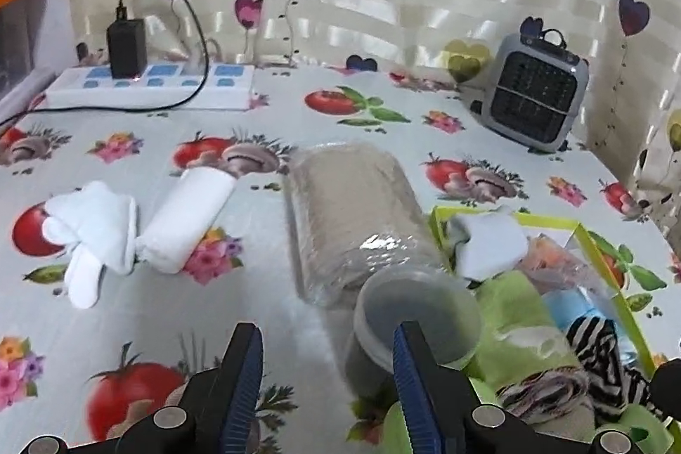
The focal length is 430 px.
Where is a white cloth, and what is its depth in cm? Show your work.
Position in the image: (491, 241)
Endpoints: (485, 213), (491, 276)
Size in pixels = sqrt((491 - 485)**2 + (276 - 213)**2) = 63 px
Physical size ~ 4.2 cm
Depth = focal length * physical size / size in pixels = 430 * 4.2 / 63 = 28.7 cm
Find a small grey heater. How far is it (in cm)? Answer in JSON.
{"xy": [537, 82], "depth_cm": 45.3}
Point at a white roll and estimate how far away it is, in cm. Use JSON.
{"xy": [190, 209], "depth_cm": 31.1}
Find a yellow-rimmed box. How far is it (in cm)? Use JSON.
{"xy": [580, 241], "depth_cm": 33.8}
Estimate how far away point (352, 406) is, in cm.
23.4
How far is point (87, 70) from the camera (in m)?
0.47
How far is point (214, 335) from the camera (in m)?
0.26
